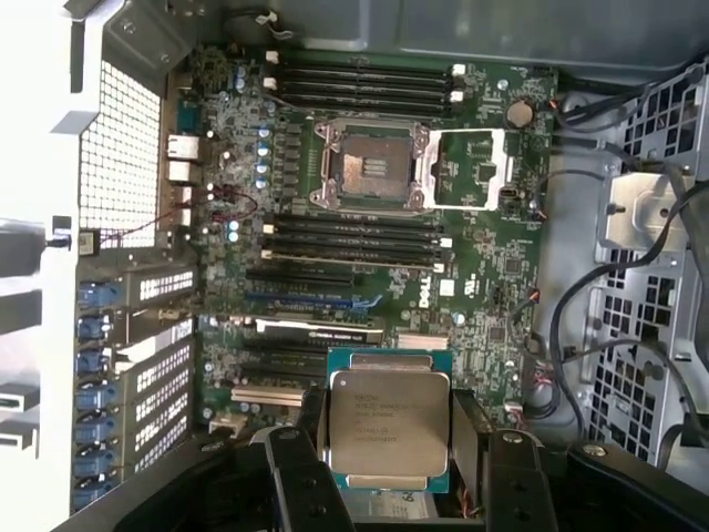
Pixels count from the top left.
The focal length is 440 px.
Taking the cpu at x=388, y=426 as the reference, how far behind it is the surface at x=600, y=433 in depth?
Around 207 mm.
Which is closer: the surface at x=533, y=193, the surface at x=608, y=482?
The surface at x=608, y=482.
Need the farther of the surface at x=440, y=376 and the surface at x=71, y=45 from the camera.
The surface at x=71, y=45.
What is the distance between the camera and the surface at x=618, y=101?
Around 366 mm.
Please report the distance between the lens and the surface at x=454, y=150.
Around 360 mm.
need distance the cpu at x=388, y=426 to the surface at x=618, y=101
Around 357 mm.
